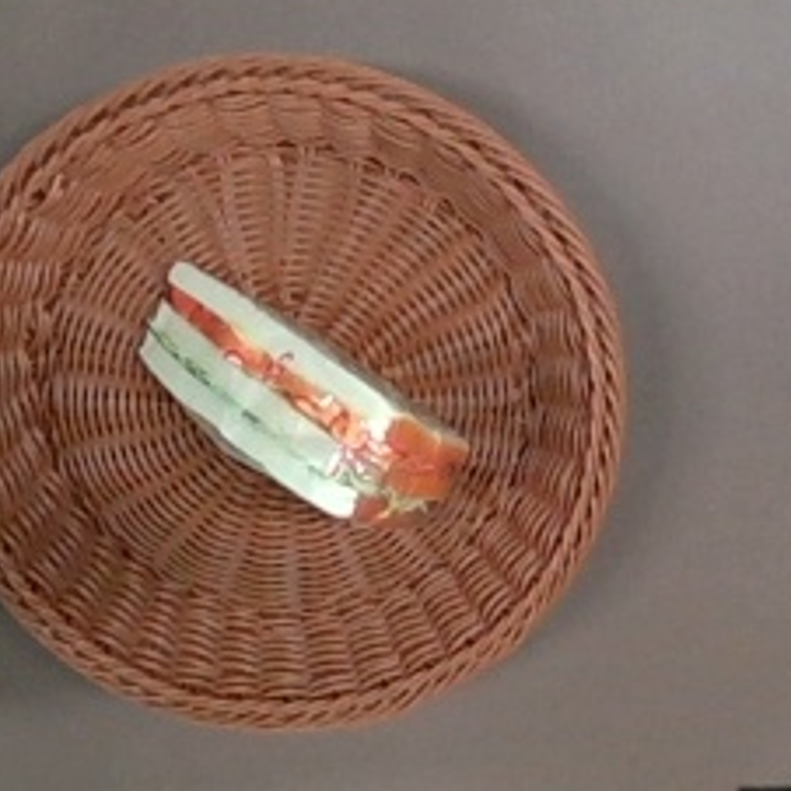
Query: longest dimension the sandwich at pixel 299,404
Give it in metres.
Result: Approx. 0.15 metres
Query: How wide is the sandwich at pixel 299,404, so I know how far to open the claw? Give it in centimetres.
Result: Approx. 6 centimetres
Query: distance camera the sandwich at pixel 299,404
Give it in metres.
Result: Approx. 0.57 metres
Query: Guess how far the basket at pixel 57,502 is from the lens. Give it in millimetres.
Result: Approx. 605 millimetres
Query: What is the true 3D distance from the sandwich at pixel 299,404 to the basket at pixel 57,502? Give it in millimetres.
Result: Approx. 126 millimetres
